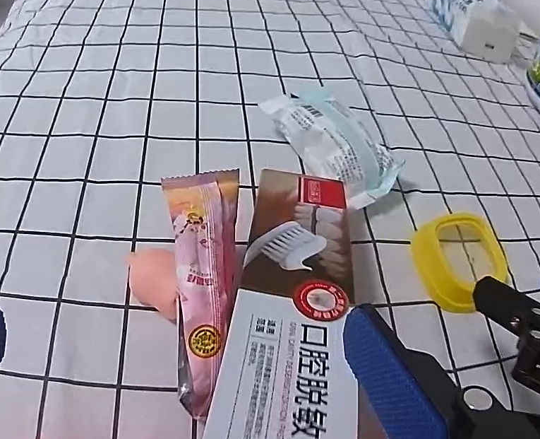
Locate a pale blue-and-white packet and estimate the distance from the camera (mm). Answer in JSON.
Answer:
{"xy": [331, 130], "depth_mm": 299}

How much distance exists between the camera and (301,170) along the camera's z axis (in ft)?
1.039

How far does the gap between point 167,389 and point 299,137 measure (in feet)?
0.632

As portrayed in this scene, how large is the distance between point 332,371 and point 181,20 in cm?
41.0

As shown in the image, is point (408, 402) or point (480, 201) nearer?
point (408, 402)

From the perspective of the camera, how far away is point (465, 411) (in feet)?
0.242

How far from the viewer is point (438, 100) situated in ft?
1.361

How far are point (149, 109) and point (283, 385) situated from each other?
0.258m

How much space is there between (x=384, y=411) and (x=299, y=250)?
116 mm

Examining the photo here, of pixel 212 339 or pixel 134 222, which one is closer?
pixel 212 339

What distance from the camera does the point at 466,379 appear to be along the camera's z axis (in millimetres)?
234

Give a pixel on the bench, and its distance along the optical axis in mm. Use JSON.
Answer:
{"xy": [176, 52], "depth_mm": 389}

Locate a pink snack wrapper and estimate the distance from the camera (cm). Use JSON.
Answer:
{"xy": [204, 278], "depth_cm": 19.8}

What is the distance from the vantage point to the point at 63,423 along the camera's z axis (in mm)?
180

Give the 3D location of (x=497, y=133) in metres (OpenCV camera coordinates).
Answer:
(0.242, -0.082, 0.403)

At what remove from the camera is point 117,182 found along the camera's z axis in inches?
11.01

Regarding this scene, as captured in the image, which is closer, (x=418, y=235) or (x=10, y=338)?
(x=10, y=338)

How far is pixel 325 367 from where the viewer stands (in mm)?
154

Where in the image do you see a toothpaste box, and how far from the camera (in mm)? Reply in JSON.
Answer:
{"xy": [282, 391], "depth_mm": 142}

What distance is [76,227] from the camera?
25.1 centimetres

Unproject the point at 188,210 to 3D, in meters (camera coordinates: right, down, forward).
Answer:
(-0.041, -0.004, 0.213)
